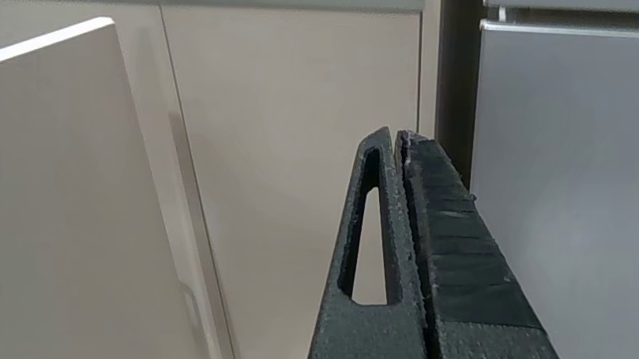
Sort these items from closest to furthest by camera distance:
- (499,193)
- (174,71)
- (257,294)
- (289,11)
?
1. (499,193)
2. (289,11)
3. (174,71)
4. (257,294)

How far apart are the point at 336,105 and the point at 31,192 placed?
1.062 ft

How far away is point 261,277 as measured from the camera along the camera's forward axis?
0.780m

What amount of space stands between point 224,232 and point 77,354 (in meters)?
0.244

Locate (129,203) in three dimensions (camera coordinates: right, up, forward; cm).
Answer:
(-23.0, -3.0, 63.5)

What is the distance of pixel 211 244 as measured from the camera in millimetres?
785

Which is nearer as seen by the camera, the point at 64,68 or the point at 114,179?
the point at 64,68

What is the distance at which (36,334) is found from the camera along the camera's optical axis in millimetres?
543

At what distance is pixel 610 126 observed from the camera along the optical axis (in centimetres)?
40.7

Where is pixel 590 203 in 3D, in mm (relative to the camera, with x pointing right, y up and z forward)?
(248, -22, 445)

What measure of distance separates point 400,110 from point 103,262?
15.24 inches

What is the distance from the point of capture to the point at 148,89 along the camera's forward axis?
2.233 ft

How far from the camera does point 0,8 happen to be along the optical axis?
724mm

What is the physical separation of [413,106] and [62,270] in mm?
416

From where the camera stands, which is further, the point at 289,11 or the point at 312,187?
the point at 312,187

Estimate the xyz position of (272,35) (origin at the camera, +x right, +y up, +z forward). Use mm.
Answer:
(-53, 163, 572)

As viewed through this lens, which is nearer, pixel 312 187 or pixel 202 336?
pixel 312 187

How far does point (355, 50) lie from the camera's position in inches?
21.47

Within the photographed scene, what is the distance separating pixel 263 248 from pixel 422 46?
37.9 cm

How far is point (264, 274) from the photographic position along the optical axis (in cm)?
77.3

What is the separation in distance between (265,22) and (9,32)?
1.374 feet

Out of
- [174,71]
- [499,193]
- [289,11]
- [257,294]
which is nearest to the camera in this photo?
[499,193]

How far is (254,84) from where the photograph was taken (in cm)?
61.3
